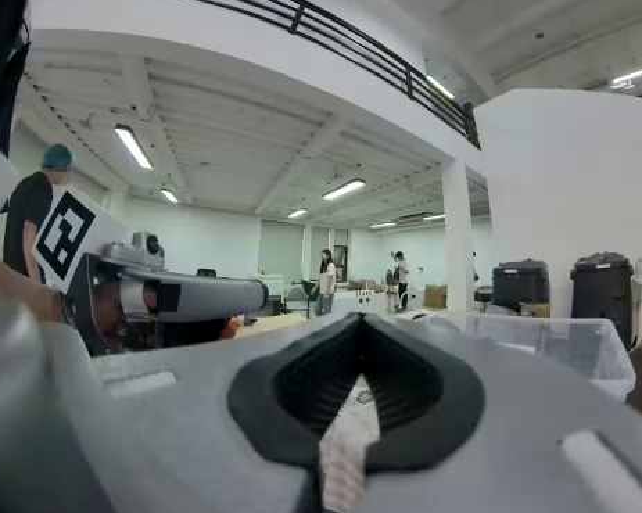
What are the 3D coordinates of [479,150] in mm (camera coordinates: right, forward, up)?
(2390, 2337, 1549)

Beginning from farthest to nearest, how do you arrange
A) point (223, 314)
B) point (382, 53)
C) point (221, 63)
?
point (382, 53) > point (221, 63) > point (223, 314)

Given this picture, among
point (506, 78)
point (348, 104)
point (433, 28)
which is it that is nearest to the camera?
point (348, 104)

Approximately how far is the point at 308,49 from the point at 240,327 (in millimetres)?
2511

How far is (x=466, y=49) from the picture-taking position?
2.636 m

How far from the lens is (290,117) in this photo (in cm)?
192.0

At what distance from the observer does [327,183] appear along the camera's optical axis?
153.98 inches

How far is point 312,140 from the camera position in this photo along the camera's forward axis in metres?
2.263

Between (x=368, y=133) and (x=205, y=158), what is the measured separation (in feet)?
8.569

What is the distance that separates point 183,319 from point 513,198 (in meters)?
3.366

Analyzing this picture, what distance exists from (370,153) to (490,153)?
1.918 metres

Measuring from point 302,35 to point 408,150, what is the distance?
1.883 metres

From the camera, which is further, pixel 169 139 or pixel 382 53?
pixel 169 139

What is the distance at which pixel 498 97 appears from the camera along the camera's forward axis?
77.16 inches

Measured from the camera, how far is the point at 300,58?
1140 millimetres

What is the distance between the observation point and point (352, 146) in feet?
8.033

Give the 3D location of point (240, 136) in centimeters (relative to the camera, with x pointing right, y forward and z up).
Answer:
(-108.1, 236.0, 146.5)

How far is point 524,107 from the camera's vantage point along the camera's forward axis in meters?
1.631

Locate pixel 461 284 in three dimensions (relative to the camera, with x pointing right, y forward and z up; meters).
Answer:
(1.522, 2.029, -0.376)

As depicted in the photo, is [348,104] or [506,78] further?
[506,78]

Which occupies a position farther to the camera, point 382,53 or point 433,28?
point 433,28

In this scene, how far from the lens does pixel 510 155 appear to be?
198.1 cm

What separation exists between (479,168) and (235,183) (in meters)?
4.542
